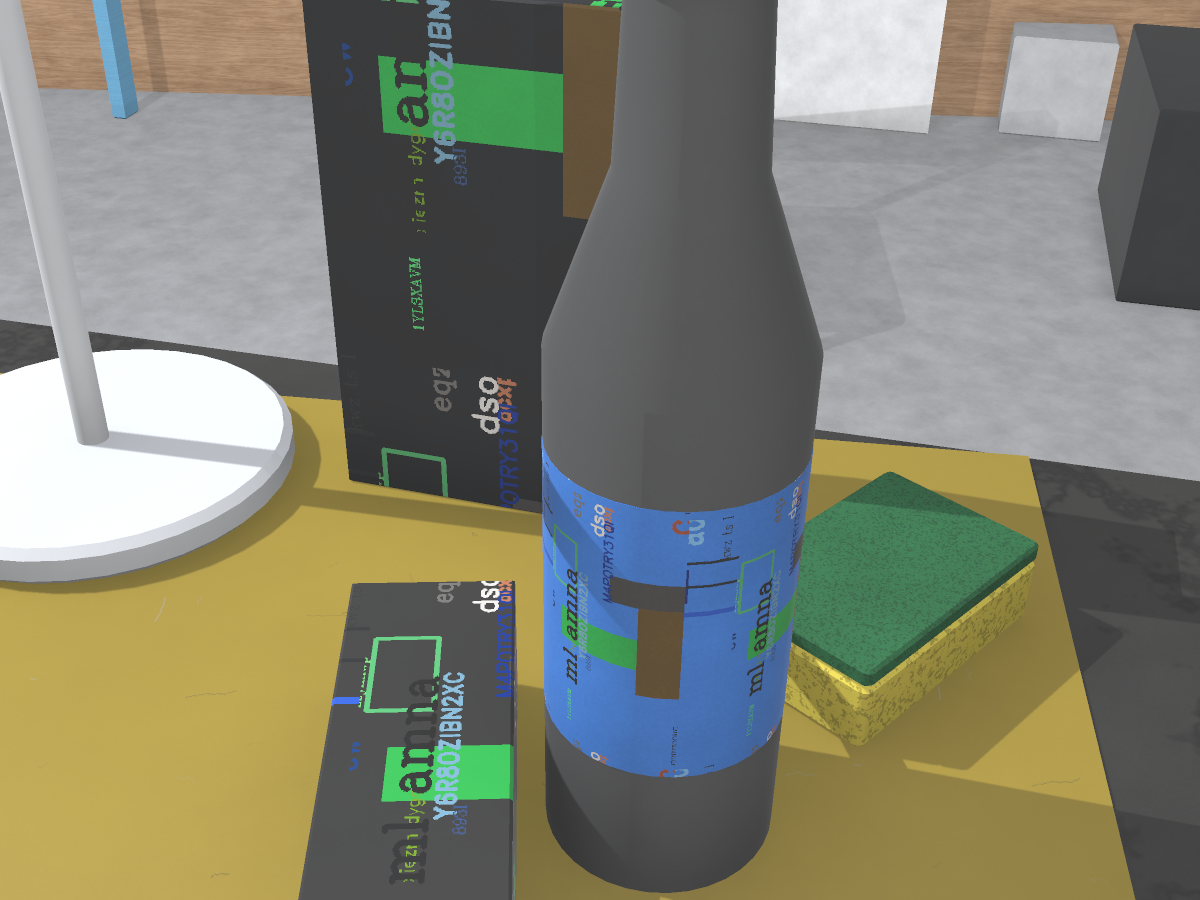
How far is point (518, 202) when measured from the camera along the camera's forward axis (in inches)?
16.61

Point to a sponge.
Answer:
(897,601)

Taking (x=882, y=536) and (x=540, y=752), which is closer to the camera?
(x=540, y=752)

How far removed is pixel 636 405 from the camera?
0.27 metres

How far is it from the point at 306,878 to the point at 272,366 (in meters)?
0.31

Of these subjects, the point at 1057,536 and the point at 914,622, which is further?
the point at 1057,536

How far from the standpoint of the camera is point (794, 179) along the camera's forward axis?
9.248ft

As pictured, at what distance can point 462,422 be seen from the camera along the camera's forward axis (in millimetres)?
470

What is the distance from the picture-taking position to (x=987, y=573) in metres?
0.41

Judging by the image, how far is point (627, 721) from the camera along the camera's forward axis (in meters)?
0.32

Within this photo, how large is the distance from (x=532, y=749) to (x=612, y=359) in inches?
6.03

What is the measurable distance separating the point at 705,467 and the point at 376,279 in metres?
0.20

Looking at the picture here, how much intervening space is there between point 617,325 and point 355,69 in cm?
18.5

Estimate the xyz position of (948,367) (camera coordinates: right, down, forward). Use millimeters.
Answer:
(541, -128, 2155)

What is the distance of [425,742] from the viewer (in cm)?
33.3

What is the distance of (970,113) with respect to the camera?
10.384 ft

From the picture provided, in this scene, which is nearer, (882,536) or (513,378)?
(882,536)

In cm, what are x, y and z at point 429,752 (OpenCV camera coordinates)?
(-4.1, 7.2, 33.0)
